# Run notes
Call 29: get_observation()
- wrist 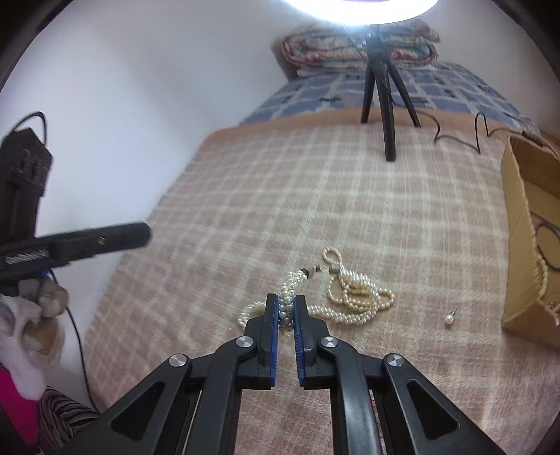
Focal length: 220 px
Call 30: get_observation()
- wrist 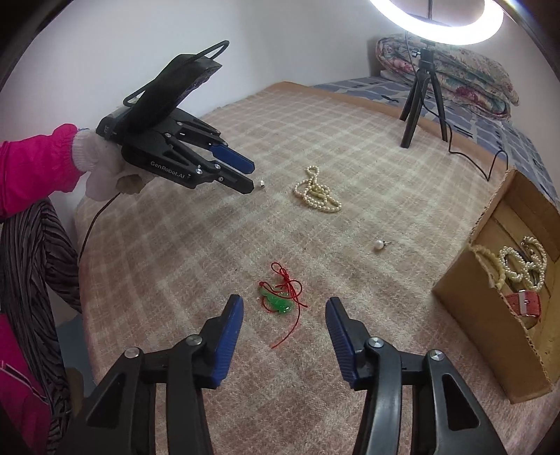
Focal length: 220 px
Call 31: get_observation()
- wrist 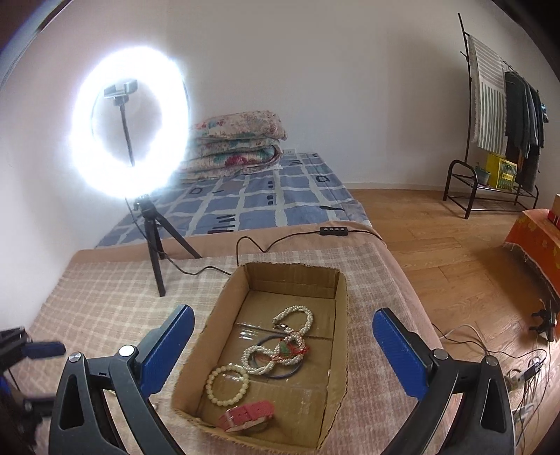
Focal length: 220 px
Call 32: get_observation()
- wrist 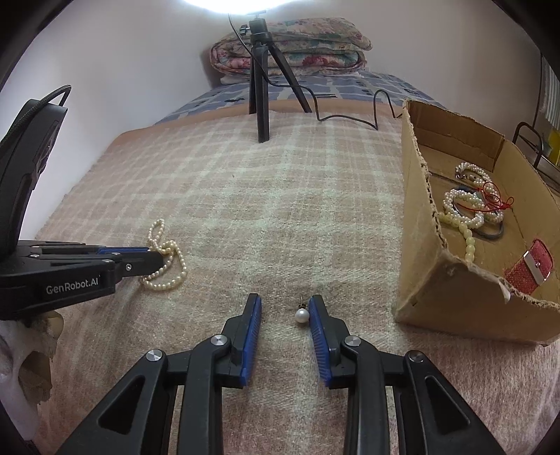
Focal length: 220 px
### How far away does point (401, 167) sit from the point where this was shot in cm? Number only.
20.0

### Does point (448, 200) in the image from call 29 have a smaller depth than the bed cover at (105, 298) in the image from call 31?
Yes

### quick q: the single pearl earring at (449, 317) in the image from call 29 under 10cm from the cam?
No

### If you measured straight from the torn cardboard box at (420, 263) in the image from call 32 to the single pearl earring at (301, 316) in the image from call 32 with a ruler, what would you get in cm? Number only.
6.8

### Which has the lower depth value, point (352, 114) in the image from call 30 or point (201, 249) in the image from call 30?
point (201, 249) in the image from call 30

